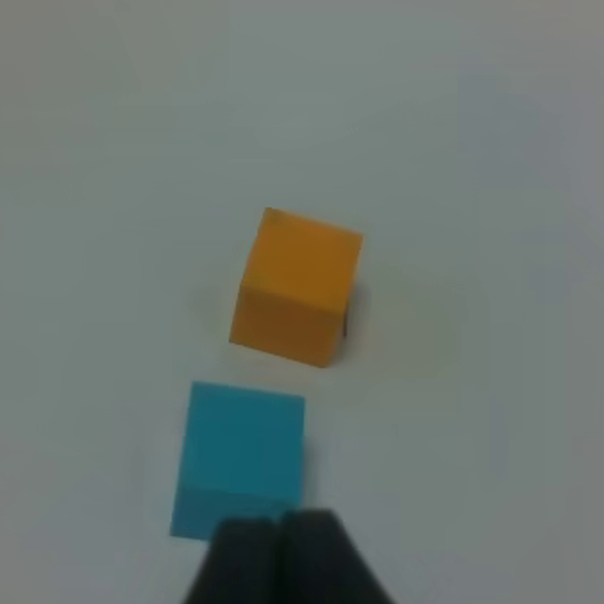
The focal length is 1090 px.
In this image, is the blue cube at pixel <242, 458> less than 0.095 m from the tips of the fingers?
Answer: No.
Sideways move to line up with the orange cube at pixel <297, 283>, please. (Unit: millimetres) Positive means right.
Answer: 30
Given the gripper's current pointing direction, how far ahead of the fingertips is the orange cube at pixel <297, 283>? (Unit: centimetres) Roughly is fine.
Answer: 27
